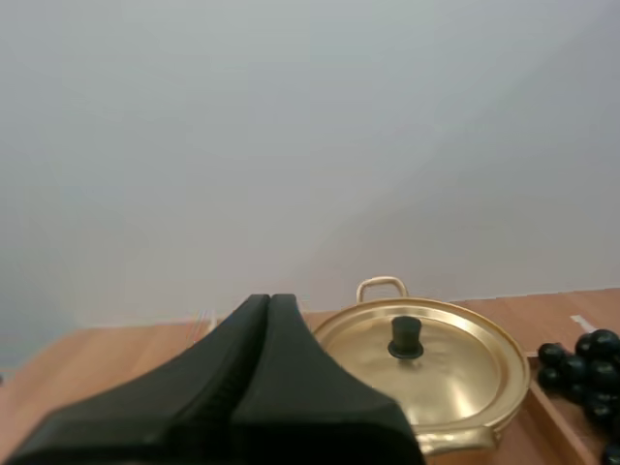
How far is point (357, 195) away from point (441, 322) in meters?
0.190

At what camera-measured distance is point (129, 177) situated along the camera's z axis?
46.0 cm

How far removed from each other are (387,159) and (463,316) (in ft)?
0.672

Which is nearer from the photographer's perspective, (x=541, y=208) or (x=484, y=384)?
(x=484, y=384)

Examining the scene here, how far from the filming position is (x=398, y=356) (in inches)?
11.20

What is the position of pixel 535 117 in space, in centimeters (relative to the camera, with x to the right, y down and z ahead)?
(25.6, -13.3, 43.8)

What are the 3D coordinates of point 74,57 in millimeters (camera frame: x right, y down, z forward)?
(-270, -194, 415)

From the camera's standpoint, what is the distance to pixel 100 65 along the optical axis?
1.371 ft

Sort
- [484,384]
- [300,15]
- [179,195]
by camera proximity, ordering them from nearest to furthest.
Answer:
[484,384]
[300,15]
[179,195]

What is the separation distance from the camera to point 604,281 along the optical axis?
0.507m

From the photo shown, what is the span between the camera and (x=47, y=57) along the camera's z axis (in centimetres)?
41.5

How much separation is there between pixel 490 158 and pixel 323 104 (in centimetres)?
21.2

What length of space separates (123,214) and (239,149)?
0.569 ft

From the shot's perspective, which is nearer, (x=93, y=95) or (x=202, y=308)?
(x=93, y=95)

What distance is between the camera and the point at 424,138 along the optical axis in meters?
0.445

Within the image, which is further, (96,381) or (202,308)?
(202,308)

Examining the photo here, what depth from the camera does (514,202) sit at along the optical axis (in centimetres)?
47.0

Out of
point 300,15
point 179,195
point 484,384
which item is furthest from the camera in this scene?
point 179,195

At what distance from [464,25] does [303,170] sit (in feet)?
0.778

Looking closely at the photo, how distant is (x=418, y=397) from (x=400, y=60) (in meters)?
0.345

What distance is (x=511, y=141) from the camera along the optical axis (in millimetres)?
447

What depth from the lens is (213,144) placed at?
447 millimetres

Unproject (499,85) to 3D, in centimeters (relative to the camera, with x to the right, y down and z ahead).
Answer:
(20.8, -16.6, 42.6)
